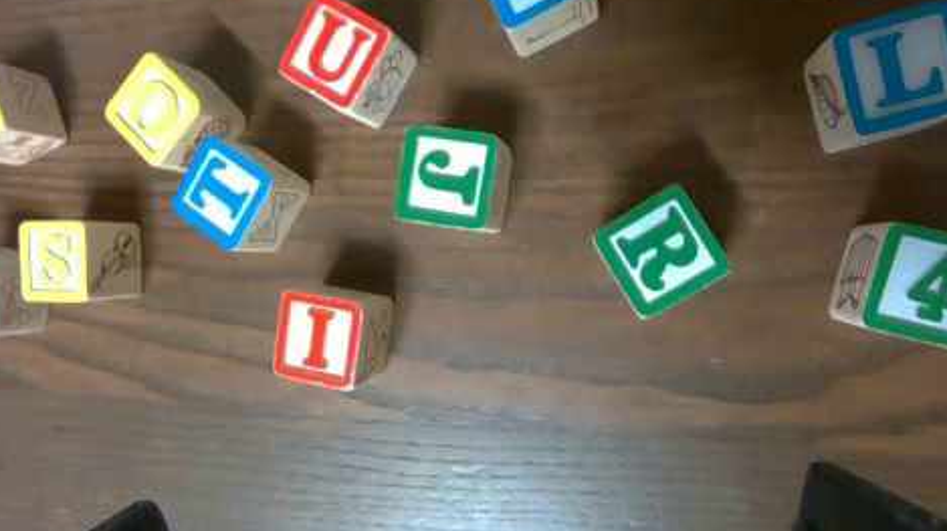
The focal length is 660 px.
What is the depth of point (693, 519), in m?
0.223
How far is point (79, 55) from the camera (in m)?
0.269
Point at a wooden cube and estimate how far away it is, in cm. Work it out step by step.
Pixel: (919, 277)
Endpoints: (905, 336), (933, 230)
Apparent size = √((933 − 905)² + (336 − 230)²) = 110 px
True size ≈ 2.9 cm
Distance = focal length × true size / apparent size = 660 × 2.9 / 110 = 17.4 cm
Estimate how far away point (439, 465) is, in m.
0.244
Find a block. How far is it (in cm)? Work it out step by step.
Pixel: (350, 61)
Endpoints: (297, 31), (401, 90)
Apparent size = √((401 − 297)² + (90 − 31)²) = 120 px
True size ≈ 3.9 cm
Distance = focal length × true size / apparent size = 660 × 3.9 / 120 = 21.4 cm
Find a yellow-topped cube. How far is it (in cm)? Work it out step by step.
Pixel: (79, 257)
Endpoints: (79, 223), (79, 301)
Apparent size = 301 − 223 = 78 px
True size ≈ 2.9 cm
Distance = focal length × true size / apparent size = 660 × 2.9 / 78 = 24.5 cm
